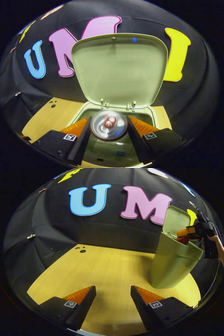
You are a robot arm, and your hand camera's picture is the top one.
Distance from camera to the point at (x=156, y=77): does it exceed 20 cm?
nope
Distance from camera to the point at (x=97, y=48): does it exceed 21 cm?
nope
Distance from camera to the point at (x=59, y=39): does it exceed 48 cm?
nope
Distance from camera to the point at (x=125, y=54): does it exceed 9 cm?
yep
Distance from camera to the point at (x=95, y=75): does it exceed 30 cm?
nope
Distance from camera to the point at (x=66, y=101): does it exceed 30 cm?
yep
